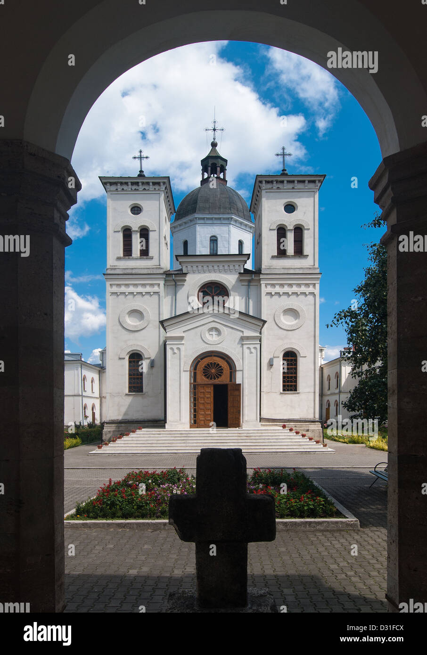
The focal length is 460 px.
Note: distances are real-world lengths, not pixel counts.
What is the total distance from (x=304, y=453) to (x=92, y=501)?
1336 cm

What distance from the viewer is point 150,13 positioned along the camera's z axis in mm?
4113

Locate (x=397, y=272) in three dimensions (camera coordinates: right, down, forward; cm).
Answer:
(157, -47, 396)

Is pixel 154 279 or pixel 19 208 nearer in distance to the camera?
pixel 19 208

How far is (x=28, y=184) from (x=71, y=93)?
940 millimetres

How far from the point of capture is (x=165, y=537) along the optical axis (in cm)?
816

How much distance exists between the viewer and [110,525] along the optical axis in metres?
8.67

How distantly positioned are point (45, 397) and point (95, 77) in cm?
294

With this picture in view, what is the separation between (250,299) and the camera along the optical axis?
26.9 meters

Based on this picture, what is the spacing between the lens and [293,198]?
89.5 feet

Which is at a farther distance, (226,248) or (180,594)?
(226,248)

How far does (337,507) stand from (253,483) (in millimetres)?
2175

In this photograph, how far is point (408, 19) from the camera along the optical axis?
3.79 metres

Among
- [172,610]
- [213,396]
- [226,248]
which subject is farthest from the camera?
[226,248]

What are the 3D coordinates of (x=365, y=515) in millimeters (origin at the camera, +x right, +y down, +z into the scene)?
(3179, 3916, 9688)

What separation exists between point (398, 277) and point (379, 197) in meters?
0.87

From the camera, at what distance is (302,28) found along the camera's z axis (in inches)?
167

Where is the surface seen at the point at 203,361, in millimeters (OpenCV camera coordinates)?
(-499, 1764, 23984)

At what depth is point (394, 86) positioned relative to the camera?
4008 millimetres

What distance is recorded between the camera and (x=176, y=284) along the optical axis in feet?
89.4

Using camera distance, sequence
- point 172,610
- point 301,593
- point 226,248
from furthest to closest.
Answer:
point 226,248
point 301,593
point 172,610

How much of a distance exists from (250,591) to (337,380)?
38405 mm
